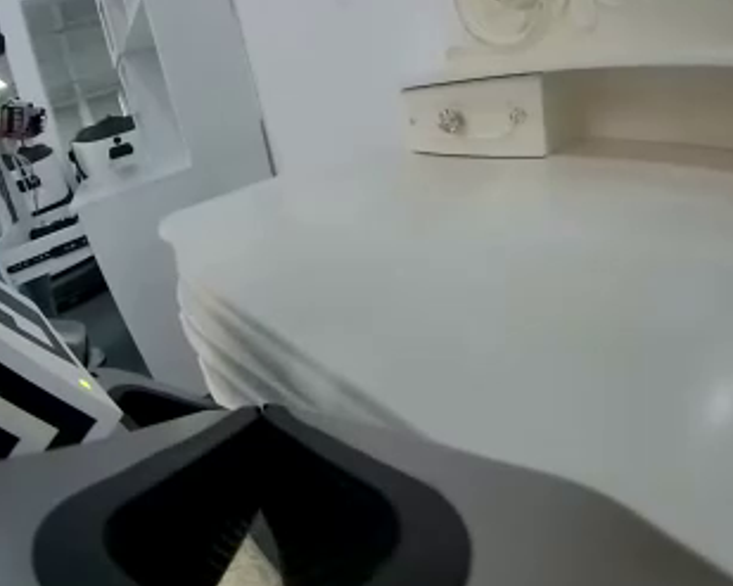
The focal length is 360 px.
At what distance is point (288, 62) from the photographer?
712mm

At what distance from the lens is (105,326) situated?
5.038ft

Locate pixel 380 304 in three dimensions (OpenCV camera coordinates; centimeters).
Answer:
(0.7, 0.6, 17.4)

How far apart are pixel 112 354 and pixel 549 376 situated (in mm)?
1721

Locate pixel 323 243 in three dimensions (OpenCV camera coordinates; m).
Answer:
(-0.029, -0.035, 0.249)

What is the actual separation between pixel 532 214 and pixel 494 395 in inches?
6.21

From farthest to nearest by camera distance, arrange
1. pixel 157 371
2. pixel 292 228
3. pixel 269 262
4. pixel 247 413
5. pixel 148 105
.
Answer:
pixel 148 105 → pixel 157 371 → pixel 292 228 → pixel 269 262 → pixel 247 413

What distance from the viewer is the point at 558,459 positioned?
9.5cm

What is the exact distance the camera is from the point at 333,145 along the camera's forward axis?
0.75 metres

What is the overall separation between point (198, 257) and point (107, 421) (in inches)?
7.32

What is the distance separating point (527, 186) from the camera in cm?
27.5

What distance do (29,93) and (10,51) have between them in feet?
1.30

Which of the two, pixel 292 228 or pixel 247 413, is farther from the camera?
pixel 292 228

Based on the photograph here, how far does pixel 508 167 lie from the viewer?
32.1 centimetres

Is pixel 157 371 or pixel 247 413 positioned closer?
pixel 247 413

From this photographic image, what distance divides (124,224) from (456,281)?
35.80 inches

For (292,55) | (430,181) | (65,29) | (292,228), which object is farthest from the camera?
(65,29)

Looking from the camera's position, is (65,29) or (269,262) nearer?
(269,262)

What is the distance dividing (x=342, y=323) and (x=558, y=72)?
0.29 metres

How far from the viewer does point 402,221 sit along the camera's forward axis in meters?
0.26

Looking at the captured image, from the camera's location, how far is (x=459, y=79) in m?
0.31

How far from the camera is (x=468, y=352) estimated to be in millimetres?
137

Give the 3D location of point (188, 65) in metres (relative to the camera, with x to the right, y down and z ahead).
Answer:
(-0.443, -0.595, 0.735)
